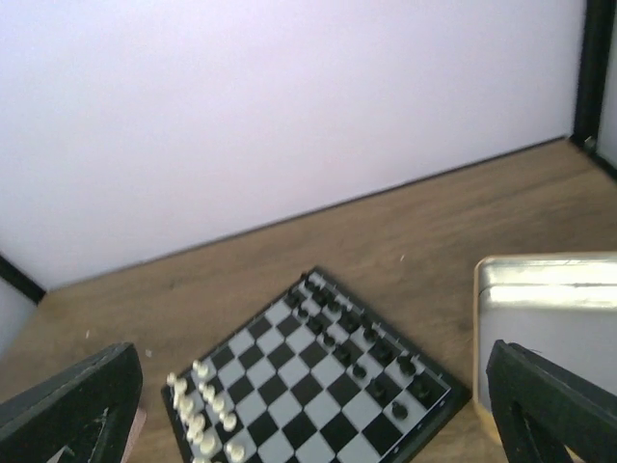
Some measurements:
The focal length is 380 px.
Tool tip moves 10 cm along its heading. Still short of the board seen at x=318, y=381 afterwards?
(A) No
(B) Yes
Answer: B
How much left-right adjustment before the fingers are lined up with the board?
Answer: right 0.9 cm
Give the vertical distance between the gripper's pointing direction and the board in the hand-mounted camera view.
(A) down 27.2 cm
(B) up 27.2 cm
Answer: A
